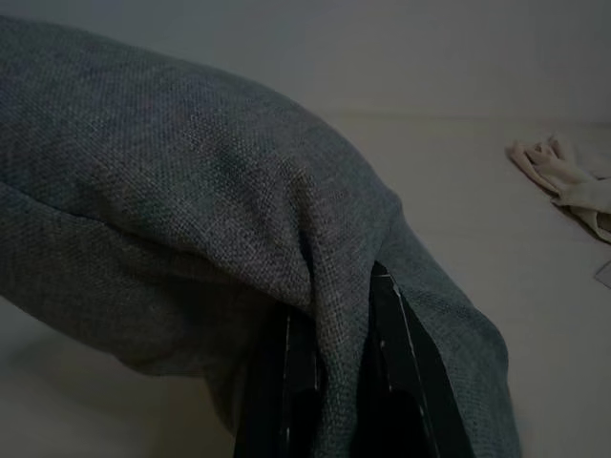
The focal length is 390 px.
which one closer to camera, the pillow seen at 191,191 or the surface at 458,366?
the pillow seen at 191,191
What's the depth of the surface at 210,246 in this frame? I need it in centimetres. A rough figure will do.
approx. 8 cm
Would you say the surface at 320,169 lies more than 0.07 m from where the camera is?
yes
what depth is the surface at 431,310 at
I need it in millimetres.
approx. 117 mm
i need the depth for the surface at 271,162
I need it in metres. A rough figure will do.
approx. 0.08 m
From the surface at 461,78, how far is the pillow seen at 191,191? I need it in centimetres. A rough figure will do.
approx. 91 cm
